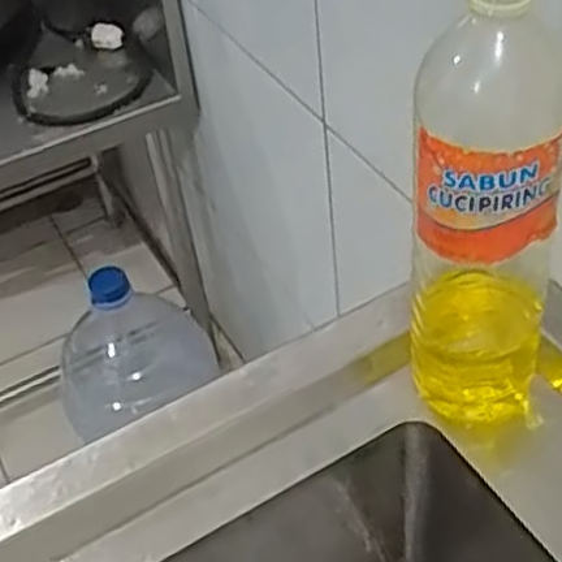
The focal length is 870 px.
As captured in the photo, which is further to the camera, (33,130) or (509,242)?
(33,130)

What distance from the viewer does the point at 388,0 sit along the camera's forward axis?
3.548 feet

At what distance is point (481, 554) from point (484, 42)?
505 millimetres

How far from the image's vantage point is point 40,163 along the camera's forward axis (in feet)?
4.163

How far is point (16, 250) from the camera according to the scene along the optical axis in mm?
2139

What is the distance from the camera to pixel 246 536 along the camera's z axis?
595mm

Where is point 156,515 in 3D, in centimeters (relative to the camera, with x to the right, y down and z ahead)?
(-8.0, 15.1, 57.5)

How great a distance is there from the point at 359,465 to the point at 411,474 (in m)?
0.066

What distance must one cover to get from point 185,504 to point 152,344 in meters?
1.045

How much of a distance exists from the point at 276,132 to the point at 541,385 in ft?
3.153

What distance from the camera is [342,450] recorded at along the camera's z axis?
597 millimetres

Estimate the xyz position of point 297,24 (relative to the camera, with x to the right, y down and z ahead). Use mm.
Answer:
(25, -393, 1320)

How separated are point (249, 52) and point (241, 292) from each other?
1.788 feet

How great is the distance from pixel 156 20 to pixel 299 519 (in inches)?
39.39

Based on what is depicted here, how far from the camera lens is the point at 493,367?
555 millimetres

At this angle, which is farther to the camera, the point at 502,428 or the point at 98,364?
the point at 98,364

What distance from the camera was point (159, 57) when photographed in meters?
1.448

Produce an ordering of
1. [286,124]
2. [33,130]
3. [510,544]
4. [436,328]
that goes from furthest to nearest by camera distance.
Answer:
[286,124]
[33,130]
[510,544]
[436,328]

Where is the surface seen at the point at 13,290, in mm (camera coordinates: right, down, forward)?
(-613, 21, 2045)

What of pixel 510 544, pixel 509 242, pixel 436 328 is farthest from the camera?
pixel 510 544

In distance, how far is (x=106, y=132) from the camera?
50.00 inches

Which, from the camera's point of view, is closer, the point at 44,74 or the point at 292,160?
the point at 44,74

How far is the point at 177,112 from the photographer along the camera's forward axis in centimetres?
138.3
